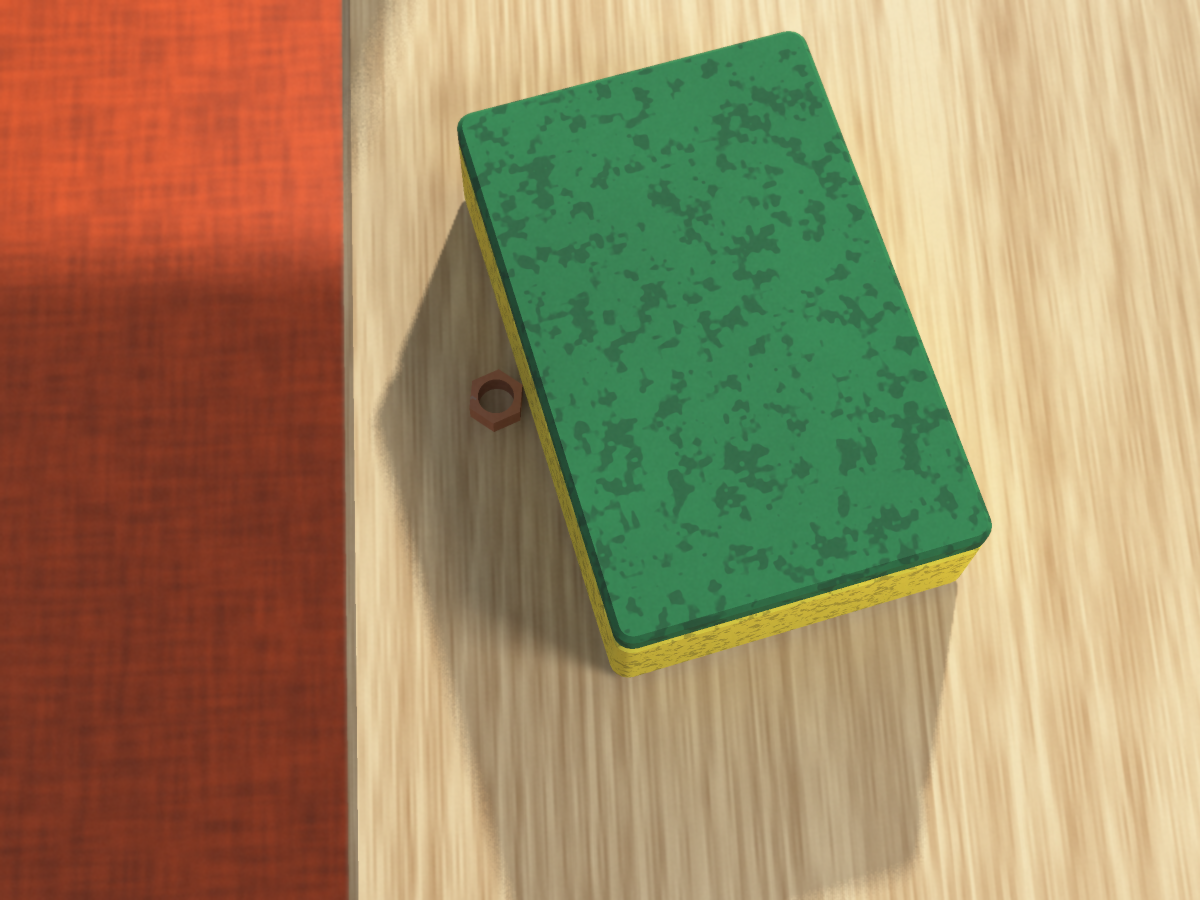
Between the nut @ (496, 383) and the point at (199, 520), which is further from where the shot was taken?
the point at (199, 520)
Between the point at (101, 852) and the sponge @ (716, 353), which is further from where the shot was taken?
the point at (101, 852)
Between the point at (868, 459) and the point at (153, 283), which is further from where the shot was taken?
the point at (153, 283)
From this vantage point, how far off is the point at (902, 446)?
340 millimeters
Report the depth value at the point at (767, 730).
353 millimeters
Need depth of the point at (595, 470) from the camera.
337 millimeters
